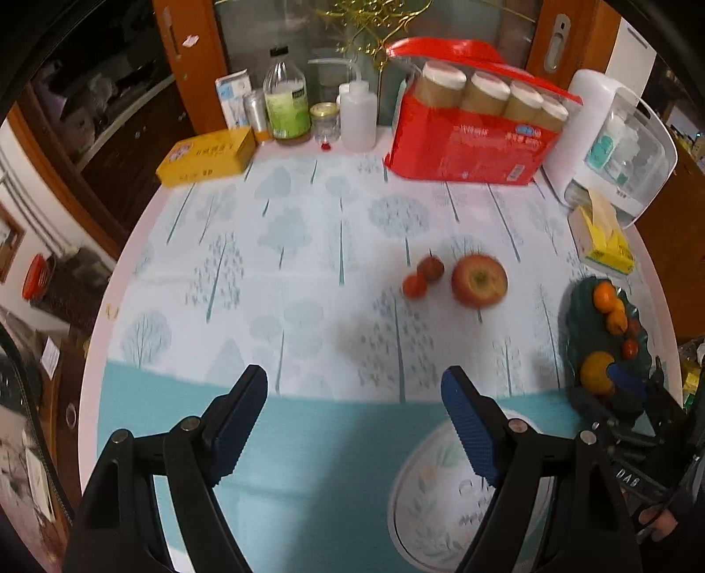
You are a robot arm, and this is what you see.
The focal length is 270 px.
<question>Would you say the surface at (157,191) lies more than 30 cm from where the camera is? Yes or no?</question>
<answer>yes</answer>
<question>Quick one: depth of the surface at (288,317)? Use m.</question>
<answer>approx. 0.297 m</answer>
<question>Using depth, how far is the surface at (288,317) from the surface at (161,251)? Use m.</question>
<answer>approx. 0.249 m</answer>
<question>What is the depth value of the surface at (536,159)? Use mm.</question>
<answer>approx. 331 mm</answer>
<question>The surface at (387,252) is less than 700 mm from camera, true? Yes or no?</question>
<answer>yes</answer>
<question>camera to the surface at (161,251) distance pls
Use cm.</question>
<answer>approx. 34.4 cm</answer>
